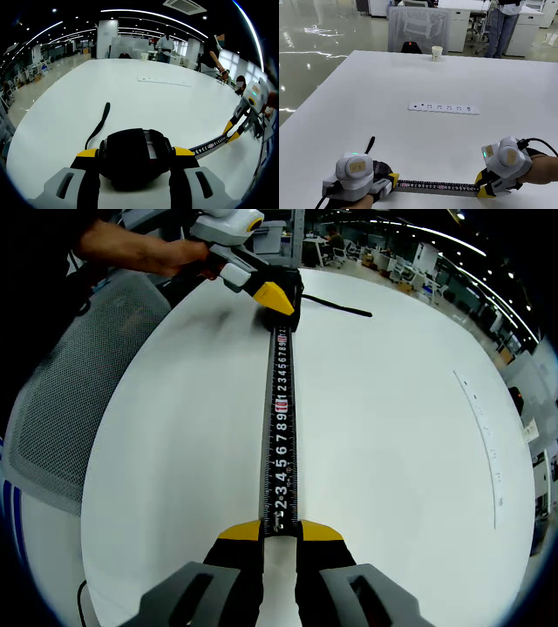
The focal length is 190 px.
(1) distance from camera to the blade at (281, 419)? [cm]
Solution: Roughly 15.1 centimeters from the viewpoint.
(2) From the camera's point of view, is the spot at pixel (353, 333) more than 18 centimeters away? Write 1 for yes and 0 for no.
Solution: 1
(3) For the log: distance between the spot at pixel (323, 443) and the spot at pixel (364, 382)? [cm]
Solution: Roughly 9.6 centimeters in a straight line.
(4) Which is at less depth: the spot at pixel (364, 382) or the spot at pixel (221, 461)?
Solution: Going with the spot at pixel (221, 461).
(5) How far is the spot at pixel (232, 341) from where the picture was taken? [cm]
Solution: Its depth is about 21.9 centimeters.
(6) What is the distance between the blade at (281, 419) and the spot at pixel (269, 395), measured point to point? [cm]
Solution: Roughly 3.1 centimeters.
(7) Which is farther out, the spot at pixel (246, 530) or the spot at pixel (269, 395)?
Solution: The spot at pixel (269, 395) is the more distant one.
(8) Compute the depth of the spot at pixel (323, 443) in camera coordinates. [cm]
Solution: It's 15.9 centimeters away.
